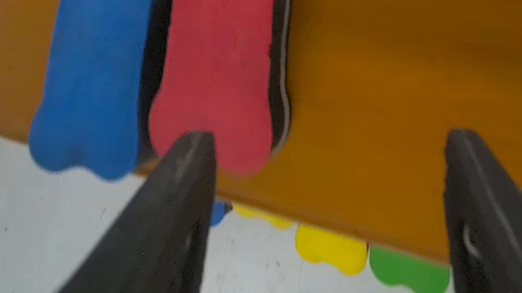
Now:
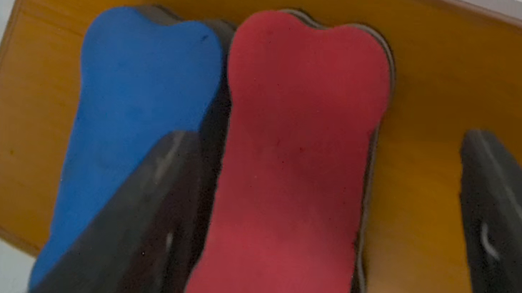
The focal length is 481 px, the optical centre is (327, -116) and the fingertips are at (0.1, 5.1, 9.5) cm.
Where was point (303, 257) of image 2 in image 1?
[235, 74]
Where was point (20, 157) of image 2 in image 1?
[15, 71]
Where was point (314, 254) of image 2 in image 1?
[243, 70]
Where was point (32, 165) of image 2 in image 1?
[25, 76]
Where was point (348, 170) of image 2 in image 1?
[263, 5]
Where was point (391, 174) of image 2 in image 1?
[304, 24]
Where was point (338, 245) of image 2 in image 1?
[259, 60]
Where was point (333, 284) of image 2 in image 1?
[258, 88]
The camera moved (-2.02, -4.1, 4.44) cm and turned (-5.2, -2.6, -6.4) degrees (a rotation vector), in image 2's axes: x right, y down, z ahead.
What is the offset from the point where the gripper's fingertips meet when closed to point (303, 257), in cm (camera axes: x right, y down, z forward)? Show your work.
Match in image 1: (235, 74)
Lens distortion: small
Without the rotation = (235, 74) rotated by (5.2, 2.6, 6.4) degrees = (242, 14)
Disparity in y = 14 − 257 = -243 px
Pixels from centre = 14 − (-116) = 130 px
Depth = (focal length × move down − pixels from centre × move ahead) ÷ disparity = (481 × (-4.1) − 130 × 4.44) ÷ (-243) = (-1972.1 − 577.2) ÷ (-243) = -2549.3 ÷ (-243) = 10.5 cm
Right of the camera ≈ -0.5 cm
Down from the camera ≈ 7.6 cm
From the fingertips = (right, down, depth) − fingertips = (-0.5, 7.6, 10.5) − (0.1, 5.1, 9.5) = (-0.6, 2.5, 1.0) cm
Between the fingers? no
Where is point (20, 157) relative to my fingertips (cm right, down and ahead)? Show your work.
Match in image 1: (15, 71)
Lens distortion: small
Without the rotation = (15, 71) rotated by (5.2, 2.6, 6.4) degrees = (38, -14)
Disparity in y = -14 − 157 = -171 px
Pixels from centre = -14 − (-116) = 102 px
Depth = (focal length × move down − pixels from centre × move ahead) ÷ disparity = (481 × (-4.1) − 102 × 4.44) ÷ (-171) = (-1972.1 − 452.88) ÷ (-171) = -2424.98 ÷ (-171) = 14.2 cm
Right of the camera ≈ -9.1 cm
Down from the camera ≈ 7.5 cm
From the fingertips = (right, down, depth) − fingertips = (-9.1, 7.5, 14.2) − (0.1, 5.1, 9.5) = (-9.2, 2.4, 4.7) cm
Between the fingers? no
